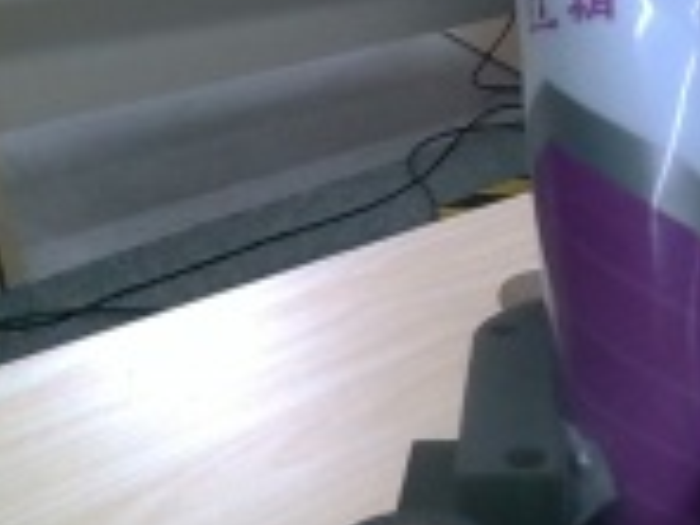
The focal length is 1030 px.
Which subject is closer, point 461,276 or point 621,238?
point 621,238

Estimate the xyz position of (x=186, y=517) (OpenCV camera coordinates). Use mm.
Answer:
(-56, 91, 374)

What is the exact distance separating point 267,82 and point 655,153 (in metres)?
2.081

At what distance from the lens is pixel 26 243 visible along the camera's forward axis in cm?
171.0

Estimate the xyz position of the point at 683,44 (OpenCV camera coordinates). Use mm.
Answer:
(26, -17, 77)

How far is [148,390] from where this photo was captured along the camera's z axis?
43.1 cm

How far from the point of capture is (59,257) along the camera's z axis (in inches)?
67.57

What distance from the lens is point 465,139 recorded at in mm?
2093

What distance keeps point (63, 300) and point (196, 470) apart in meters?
1.313

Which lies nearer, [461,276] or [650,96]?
[650,96]

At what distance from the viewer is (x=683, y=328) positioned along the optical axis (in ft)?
0.264

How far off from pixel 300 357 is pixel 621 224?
37.2 centimetres

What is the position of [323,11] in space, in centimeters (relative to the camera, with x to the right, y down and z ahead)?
(-3.2, -39.9, 169.1)

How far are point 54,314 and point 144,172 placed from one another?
0.341m

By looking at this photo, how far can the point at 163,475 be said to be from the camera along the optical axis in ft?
1.281

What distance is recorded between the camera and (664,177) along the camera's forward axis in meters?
0.079

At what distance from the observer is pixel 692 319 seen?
0.263 ft

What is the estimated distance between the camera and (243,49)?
1.648m

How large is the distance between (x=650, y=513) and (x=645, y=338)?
15 millimetres

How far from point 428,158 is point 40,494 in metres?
1.666
